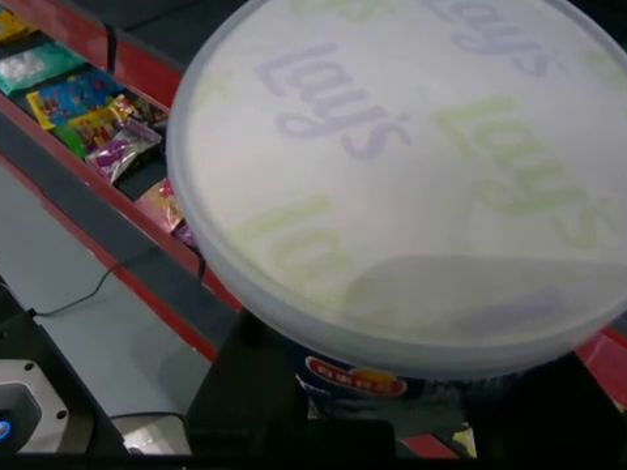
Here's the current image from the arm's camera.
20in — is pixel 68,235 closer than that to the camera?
Nope
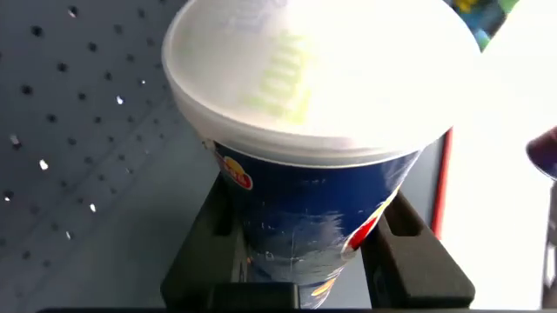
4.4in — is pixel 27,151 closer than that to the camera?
Nope
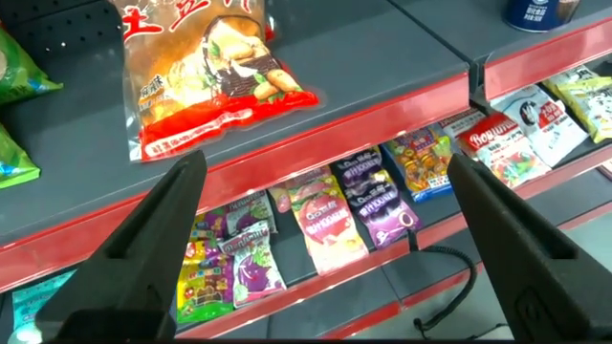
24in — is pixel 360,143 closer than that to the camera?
Yep
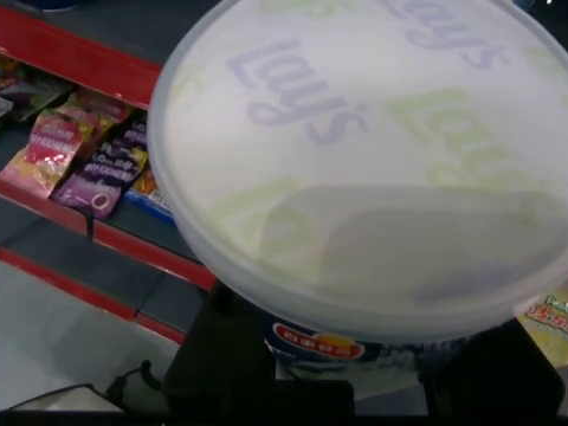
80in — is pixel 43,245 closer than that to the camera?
Yep
